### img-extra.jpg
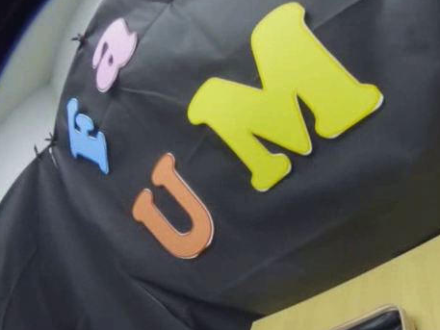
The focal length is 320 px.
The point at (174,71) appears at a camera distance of 0.735 meters.
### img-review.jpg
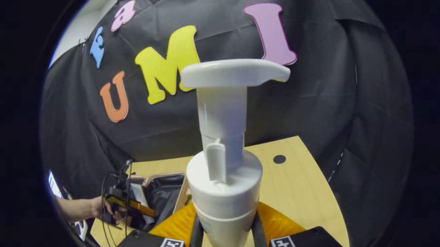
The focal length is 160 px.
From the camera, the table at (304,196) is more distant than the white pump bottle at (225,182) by 0.277 meters.
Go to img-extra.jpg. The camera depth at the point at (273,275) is 0.814 meters.
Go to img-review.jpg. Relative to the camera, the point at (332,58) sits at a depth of 0.496 meters.
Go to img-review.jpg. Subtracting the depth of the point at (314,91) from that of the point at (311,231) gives -0.497 meters.
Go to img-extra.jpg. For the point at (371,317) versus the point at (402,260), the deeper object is the point at (402,260).
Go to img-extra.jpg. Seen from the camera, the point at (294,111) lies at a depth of 0.616 meters.
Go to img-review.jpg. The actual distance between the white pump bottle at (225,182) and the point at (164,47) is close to 0.746 meters.
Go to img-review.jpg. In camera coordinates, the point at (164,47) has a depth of 0.620 meters.
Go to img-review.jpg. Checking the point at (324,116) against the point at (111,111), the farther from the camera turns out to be the point at (111,111).
